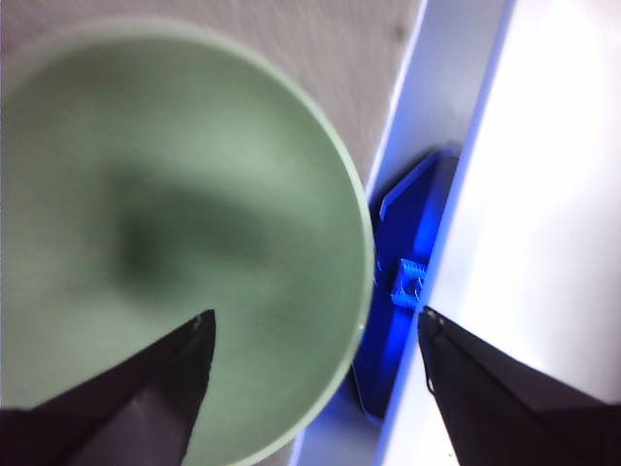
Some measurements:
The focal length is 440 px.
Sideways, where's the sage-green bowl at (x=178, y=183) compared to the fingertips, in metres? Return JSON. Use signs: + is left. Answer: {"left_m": 0.065}
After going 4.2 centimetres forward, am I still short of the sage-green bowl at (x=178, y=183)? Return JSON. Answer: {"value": true}
